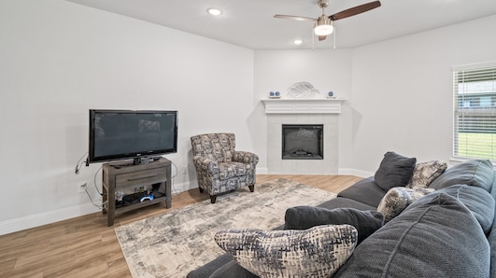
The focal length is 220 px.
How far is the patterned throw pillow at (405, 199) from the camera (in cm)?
125.9
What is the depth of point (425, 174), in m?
2.11
